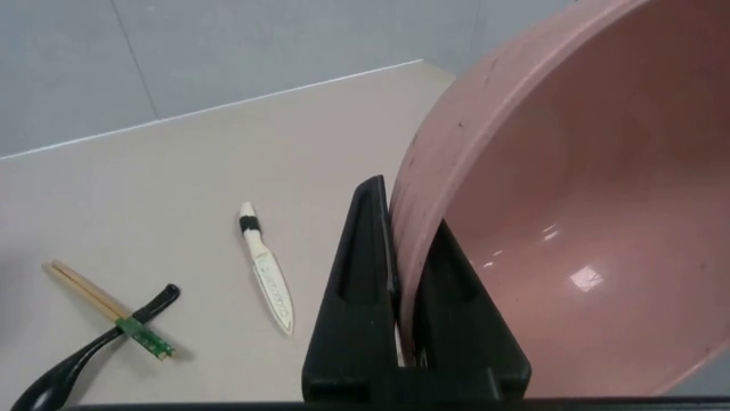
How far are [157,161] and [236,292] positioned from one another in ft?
1.048

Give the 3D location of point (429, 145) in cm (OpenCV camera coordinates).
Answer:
(1.6, -1.5, 9.0)

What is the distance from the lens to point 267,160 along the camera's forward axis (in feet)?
2.034

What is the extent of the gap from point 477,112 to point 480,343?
4.5cm

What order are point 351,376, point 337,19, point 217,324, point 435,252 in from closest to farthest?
point 351,376 → point 435,252 → point 217,324 → point 337,19

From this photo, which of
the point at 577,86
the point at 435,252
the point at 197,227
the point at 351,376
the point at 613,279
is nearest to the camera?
the point at 351,376

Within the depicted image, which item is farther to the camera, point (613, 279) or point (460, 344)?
point (613, 279)

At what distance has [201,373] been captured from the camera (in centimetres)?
34.1

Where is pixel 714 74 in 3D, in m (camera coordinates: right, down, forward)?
(0.105, -0.040, 0.109)

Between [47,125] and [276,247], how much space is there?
18.44 inches

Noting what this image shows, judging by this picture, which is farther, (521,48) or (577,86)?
(577,86)

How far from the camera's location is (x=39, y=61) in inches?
21.57

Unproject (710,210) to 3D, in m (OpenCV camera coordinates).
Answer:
(0.129, 0.000, 0.135)

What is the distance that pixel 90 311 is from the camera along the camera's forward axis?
384mm

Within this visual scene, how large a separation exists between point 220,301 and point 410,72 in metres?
0.718

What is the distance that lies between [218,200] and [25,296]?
235 mm

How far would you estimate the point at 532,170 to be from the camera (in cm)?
14.1

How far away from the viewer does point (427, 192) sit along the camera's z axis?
3.09 inches

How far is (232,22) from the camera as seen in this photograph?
2.178 feet

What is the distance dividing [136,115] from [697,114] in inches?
30.33

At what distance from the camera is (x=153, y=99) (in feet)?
2.191

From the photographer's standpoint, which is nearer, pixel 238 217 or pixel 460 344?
pixel 460 344

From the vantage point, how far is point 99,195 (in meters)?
0.528
